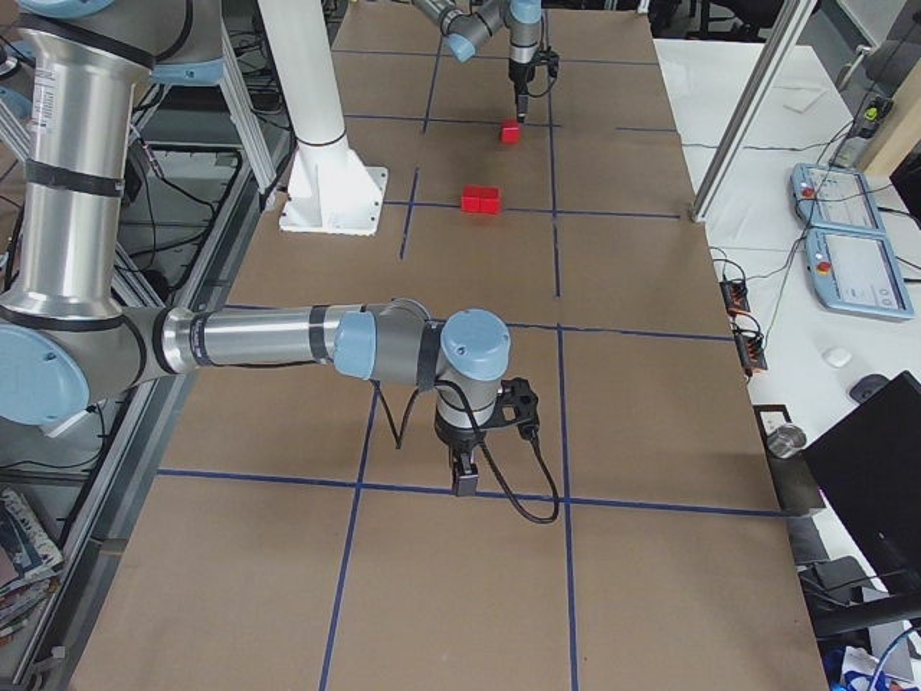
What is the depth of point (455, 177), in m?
1.555
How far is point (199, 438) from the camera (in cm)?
107.9
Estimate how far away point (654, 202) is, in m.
1.495
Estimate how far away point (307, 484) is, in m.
1.023
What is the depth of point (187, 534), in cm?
97.2
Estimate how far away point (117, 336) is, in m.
0.627
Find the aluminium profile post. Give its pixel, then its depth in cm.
(795, 22), 101.6 cm
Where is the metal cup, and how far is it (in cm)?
(785, 441), 108.6 cm
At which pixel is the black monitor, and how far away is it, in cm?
(869, 462), 85.5 cm
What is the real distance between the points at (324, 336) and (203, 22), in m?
0.404
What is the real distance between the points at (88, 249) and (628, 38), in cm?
208.3
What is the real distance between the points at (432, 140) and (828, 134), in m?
1.377
